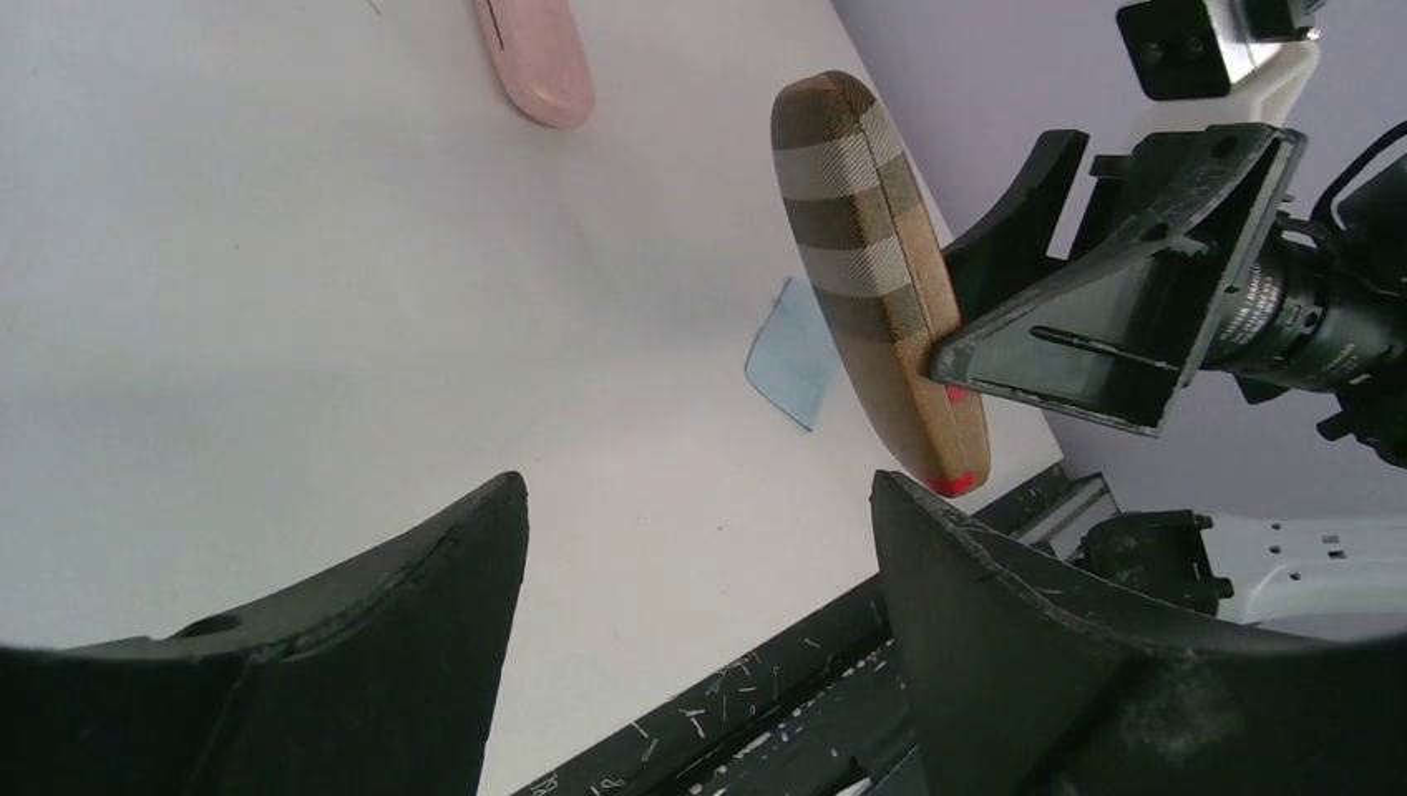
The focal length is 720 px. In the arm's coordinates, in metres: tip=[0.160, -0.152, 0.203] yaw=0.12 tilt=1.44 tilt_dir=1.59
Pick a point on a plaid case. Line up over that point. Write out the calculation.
Plaid case: pixel (861, 228)
Spot straight below the gripper: (399, 643)
Gap right in the picture ~ 0.048 m
Gap up in the picture ~ 0.090 m
Picture right, in the arm's axes = (cos(yaw), sin(yaw)) = (cos(0.12), sin(0.12)) = (0.993, 0.120)
Picture up, in the arm's axes = (-sin(yaw), cos(yaw)) = (-0.120, 0.993)
Move = gap right * picture right + gap up * picture up = 0.048 * (0.993, 0.120) + 0.090 * (-0.120, 0.993) = (0.037, 0.095) m
New position = tip + move = (0.160, -0.152) + (0.037, 0.095) = (0.197, -0.057) m
Length of the move = sqrt(0.037**2 + 0.095**2) = 0.102 m
Lined up before moving (within 0.02 m)? 0.102 >= 0.02, so no
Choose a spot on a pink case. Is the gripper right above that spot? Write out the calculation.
Pink case: pixel (555, 82)
Spot straight below the gripper: (399, 643)
Gap right in the picture ~ 0.018 m
Gap up in the picture ~ 0.340 m
Picture right, in the arm's axes = (cos(yaw), sin(yaw)) = (cos(0.12), sin(0.12)) = (0.993, 0.120)
Picture up, in the arm's axes = (-sin(yaw), cos(yaw)) = (-0.120, 0.993)
Move = gap right * picture right + gap up * picture up = 0.018 * (0.993, 0.120) + 0.340 * (-0.120, 0.993) = (-0.023, 0.340) m
New position = tip + move = (0.160, -0.152) + (-0.023, 0.340) = (0.137, 0.188) m
Length of the move = sqrt((-0.023)**2 + 0.340**2) = 0.341 m
Lined up (within 0.02 m)? 0.341 >= 0.02, so no
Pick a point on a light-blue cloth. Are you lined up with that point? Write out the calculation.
Light-blue cloth: pixel (793, 360)
Spot straight below the gripper: (399, 643)
Gap right in the picture ~ 0.236 m
Gap up in the picture ~ 0.230 m
Picture right, in the arm's axes = (cos(yaw), sin(yaw)) = (cos(0.12), sin(0.12)) = (0.993, 0.120)
Picture up, in the arm's axes = (-sin(yaw), cos(yaw)) = (-0.120, 0.993)
Move = gap right * picture right + gap up * picture up = 0.236 * (0.993, 0.120) + 0.230 * (-0.120, 0.993) = (0.207, 0.257) m
New position = tip + move = (0.160, -0.152) + (0.207, 0.257) = (0.367, 0.105) m
Length of the move = sqrt(0.207**2 + 0.257**2) = 0.330 m
Lined up (within 0.02 m)? 0.330 >= 0.02, so no
